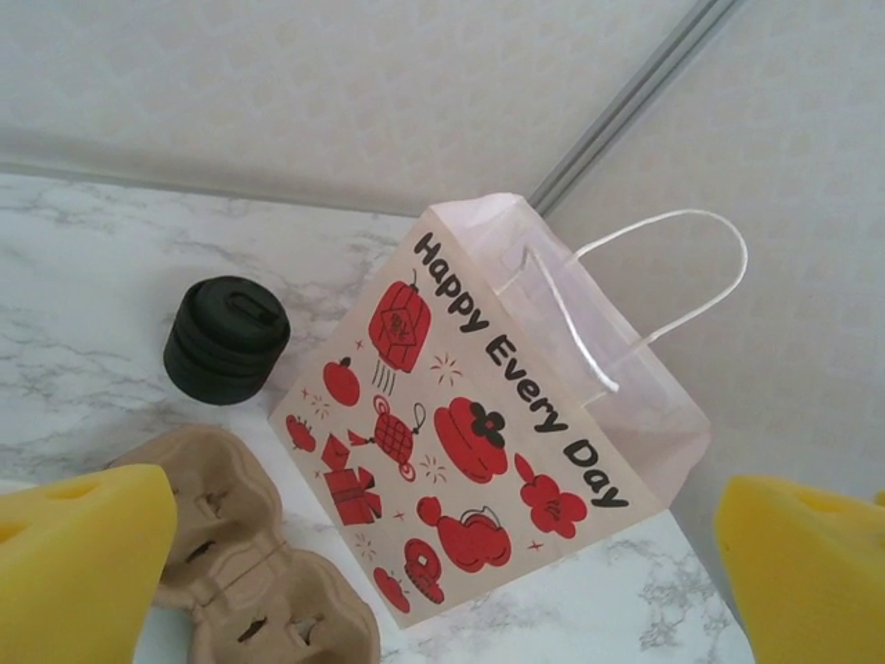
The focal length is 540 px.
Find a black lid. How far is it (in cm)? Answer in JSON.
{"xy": [228, 338], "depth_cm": 41.5}
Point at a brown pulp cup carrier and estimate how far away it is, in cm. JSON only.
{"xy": [268, 602], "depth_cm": 36.0}
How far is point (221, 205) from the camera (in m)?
0.601
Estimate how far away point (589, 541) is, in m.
0.302
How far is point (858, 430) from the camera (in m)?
0.615
